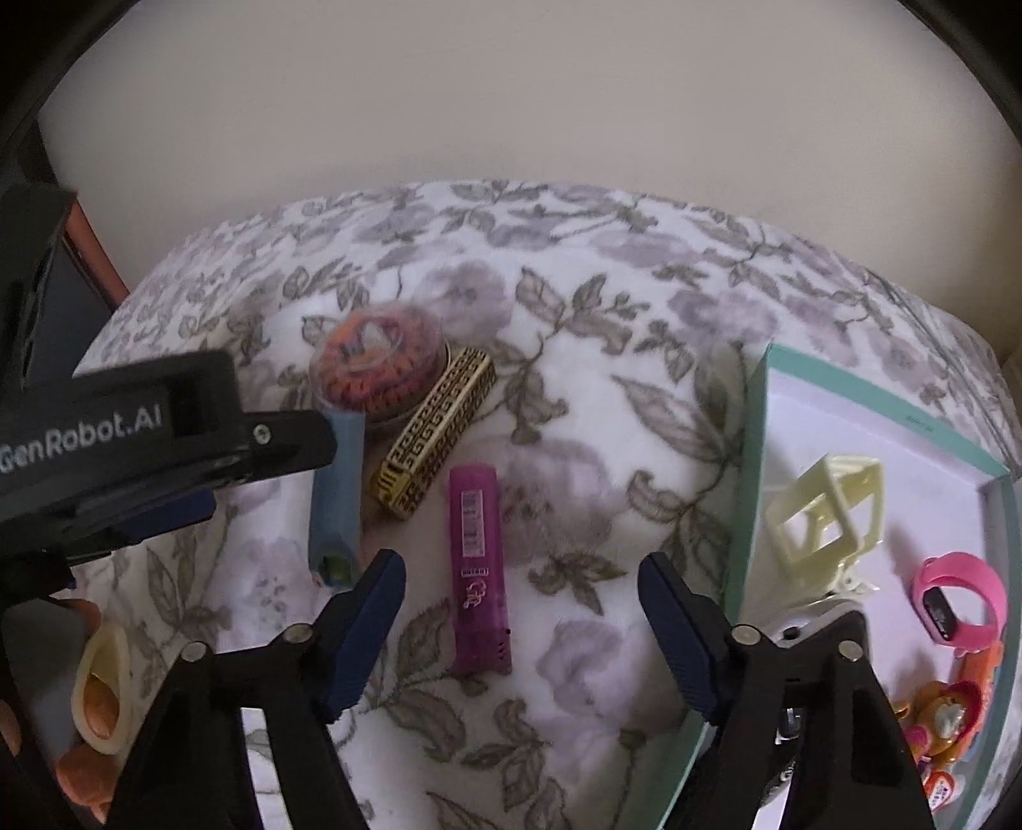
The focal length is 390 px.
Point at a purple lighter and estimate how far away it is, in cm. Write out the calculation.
Position in the image: (478, 569)
Opposite edges: (451, 571), (503, 569)
Size in the image = sqrt((503 - 451)^2 + (571 - 569)^2) = 52 px
True size ≈ 1.9 cm
Distance = focal length * true size / size in the image = 390 * 1.9 / 52 = 14.2 cm
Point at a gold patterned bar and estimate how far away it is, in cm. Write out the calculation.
Position in the image: (435, 441)
Opposite edges: (410, 417), (455, 444)
Size in the image = sqrt((455 - 410)^2 + (444 - 417)^2) = 52 px
True size ≈ 2.3 cm
Distance = focal length * true size / size in the image = 390 * 2.3 / 52 = 17.2 cm
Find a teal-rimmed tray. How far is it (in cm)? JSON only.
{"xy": [748, 486], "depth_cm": 13.5}
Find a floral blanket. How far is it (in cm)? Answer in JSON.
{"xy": [575, 307], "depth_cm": 21.0}
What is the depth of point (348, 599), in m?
0.085
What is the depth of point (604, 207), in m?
0.269
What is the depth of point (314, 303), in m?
0.245
